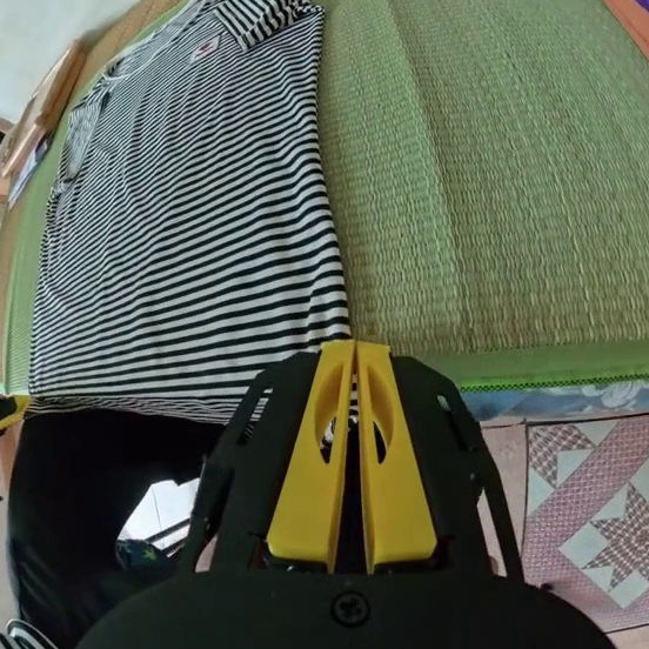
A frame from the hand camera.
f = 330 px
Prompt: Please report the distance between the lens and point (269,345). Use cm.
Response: 22.9 cm.

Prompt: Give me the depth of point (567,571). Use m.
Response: 0.491 m.

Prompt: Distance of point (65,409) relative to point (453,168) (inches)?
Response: 22.1 in.

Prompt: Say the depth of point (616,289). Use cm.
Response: 13.9 cm.

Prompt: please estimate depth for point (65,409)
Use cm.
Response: 39.9 cm.

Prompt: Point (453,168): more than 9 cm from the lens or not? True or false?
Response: True.

